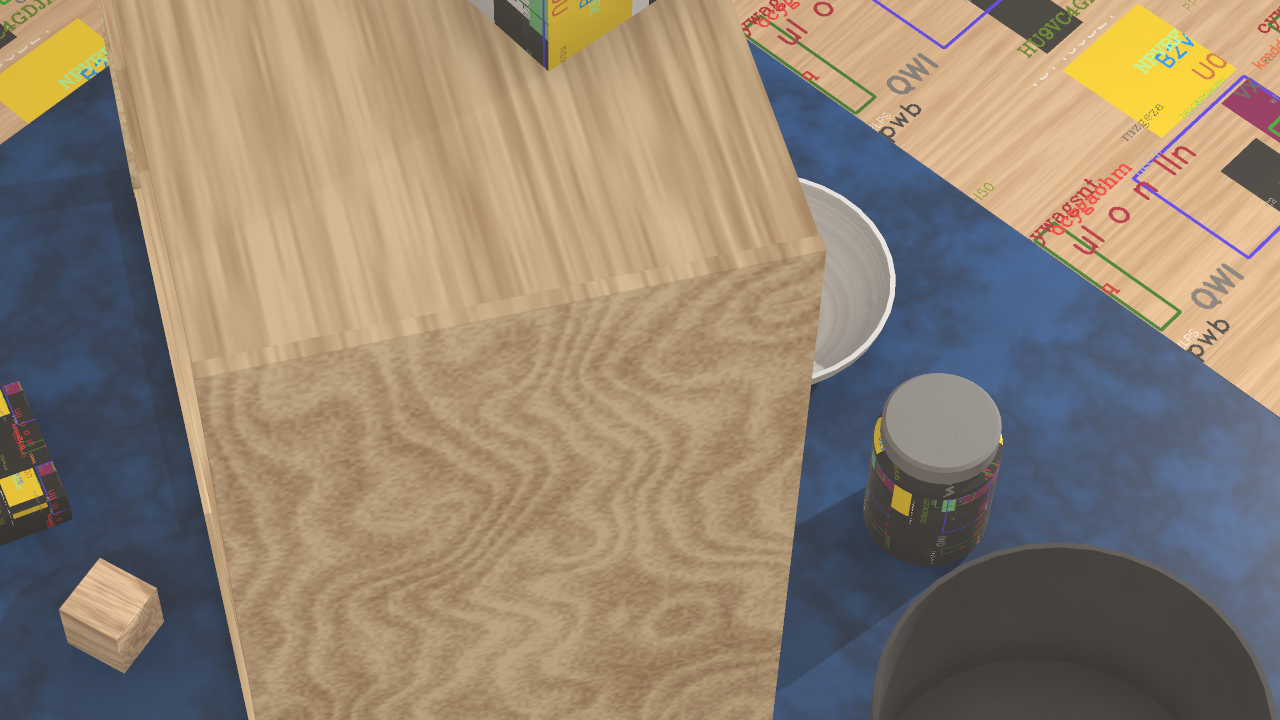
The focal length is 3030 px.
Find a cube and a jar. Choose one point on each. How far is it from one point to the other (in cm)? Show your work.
Cube: at (111, 615), depth ≈ 160.4 cm
Jar: at (933, 469), depth ≈ 159.4 cm
Difference in the image plane ≈ 44.1 cm
Depth difference = 160.4 − 159.4 = 1.0 cm
Straight-line distance = √(difference in the image plane² + depth difference²) = √(44.1² + 1.0²) = 44.1 cm
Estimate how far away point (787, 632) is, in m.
1.65
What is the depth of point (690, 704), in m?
1.42
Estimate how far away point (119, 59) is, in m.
1.53
